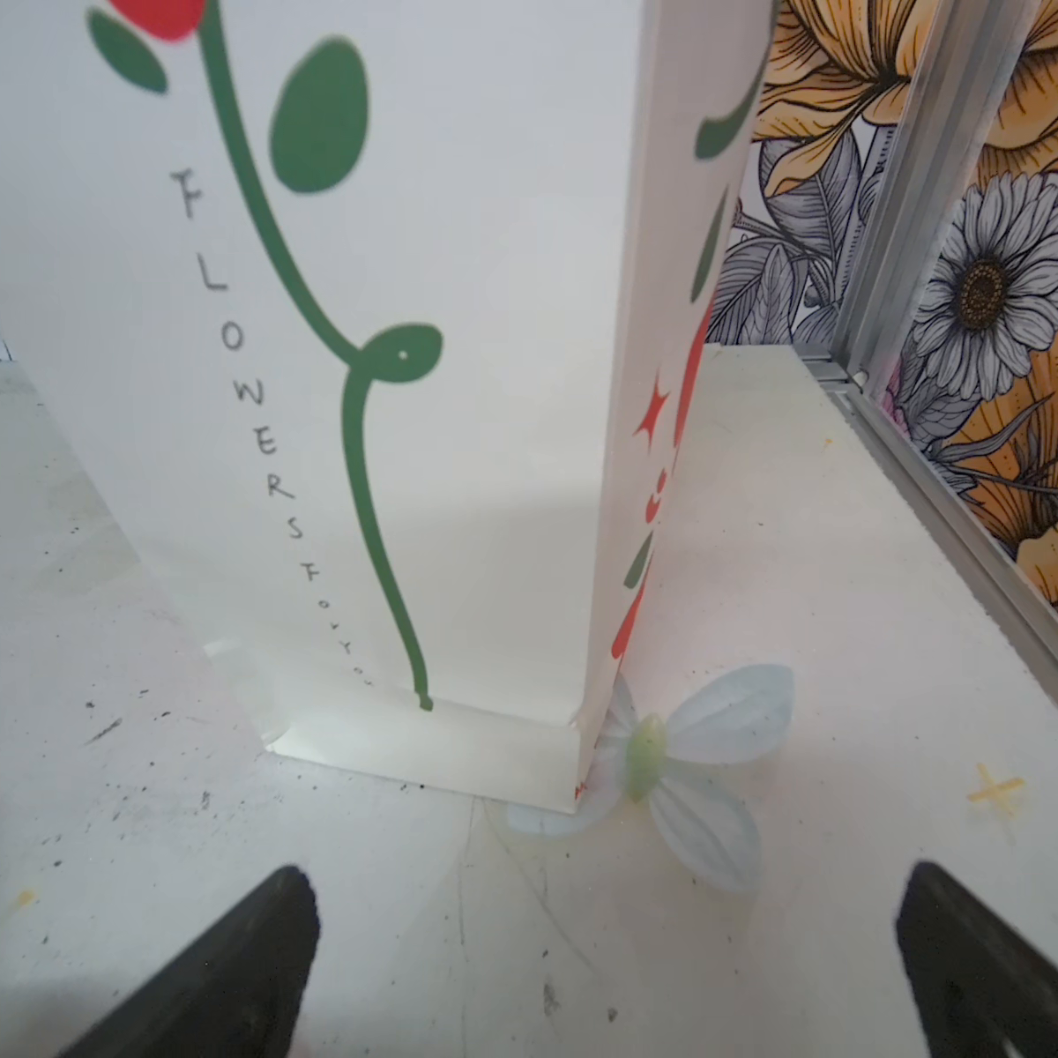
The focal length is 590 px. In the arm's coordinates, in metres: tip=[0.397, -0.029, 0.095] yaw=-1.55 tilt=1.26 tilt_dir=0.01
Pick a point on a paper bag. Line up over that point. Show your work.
Paper bag: pixel (336, 244)
Spot straight below the gripper: (585, 1024)
Error right in the image ~ -0.040 m
Error up in the image ~ 0.059 m
Image right, in the arm's axes = (cos(yaw), sin(yaw)) = (cos(-1.55), sin(-1.55)) = (0.021, -1.000)
Image up, in the arm's axes = (-sin(yaw), cos(yaw)) = (1.000, 0.021)
Move = error right * image right + error up * image up = -0.040 * (0.021, -1.000) + 0.059 * (1.000, 0.021) = (0.058, 0.041) m
Target = tip + move = (0.397, -0.029) + (0.058, 0.041) = (0.455, 0.012) m
Length of the move = sqrt(0.058**2 + 0.041**2) = 0.071 m
Lined up to begin with (within 0.02 m)? 0.071 >= 0.02, so no
